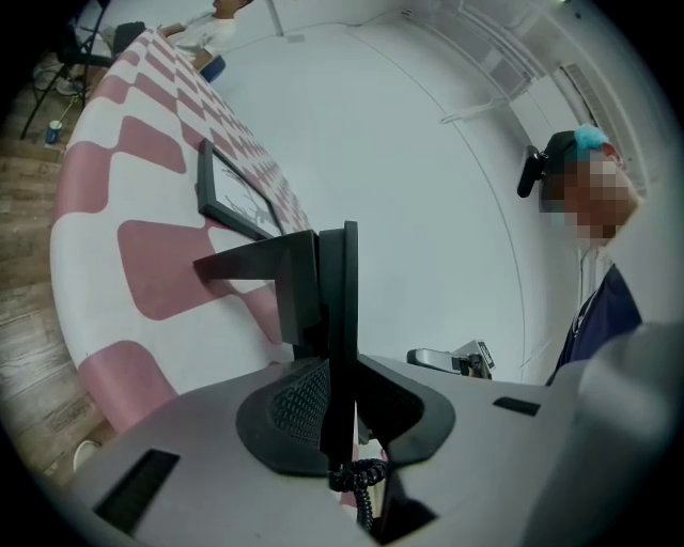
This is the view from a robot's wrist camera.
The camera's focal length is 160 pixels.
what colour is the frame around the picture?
the frame is black.
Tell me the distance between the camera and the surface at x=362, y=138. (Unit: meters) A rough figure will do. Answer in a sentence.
As far as I can tell, the surface at x=362, y=138 is 0.88 meters from the camera.
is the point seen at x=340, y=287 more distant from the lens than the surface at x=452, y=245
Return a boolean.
False
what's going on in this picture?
it's a fisheye view from a gripper in a room with a checkered cloth-covered surface, a framed picture lying on it, and a person off to the right wearing something on their head.
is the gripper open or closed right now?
it looks closed
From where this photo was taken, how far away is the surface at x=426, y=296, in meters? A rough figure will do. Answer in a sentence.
From where the picture was taken, the surface at x=426, y=296 is about 1.00 meters away.
